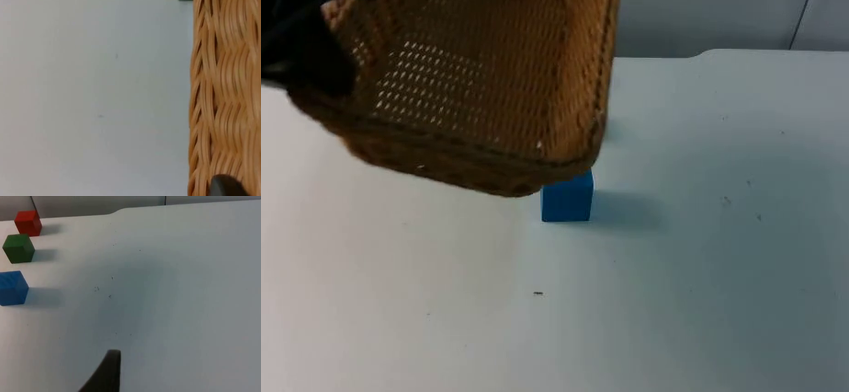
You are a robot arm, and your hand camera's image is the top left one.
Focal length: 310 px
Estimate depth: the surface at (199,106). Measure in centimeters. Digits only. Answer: 14.9
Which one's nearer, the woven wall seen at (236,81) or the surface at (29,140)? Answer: woven wall seen at (236,81)
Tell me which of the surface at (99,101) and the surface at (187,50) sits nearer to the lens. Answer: surface at (99,101)
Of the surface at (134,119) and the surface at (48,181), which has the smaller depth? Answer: surface at (48,181)
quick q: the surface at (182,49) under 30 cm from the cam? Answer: no
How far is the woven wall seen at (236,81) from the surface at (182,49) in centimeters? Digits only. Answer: 27.0
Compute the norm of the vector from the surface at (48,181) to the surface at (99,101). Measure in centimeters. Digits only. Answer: 9.8
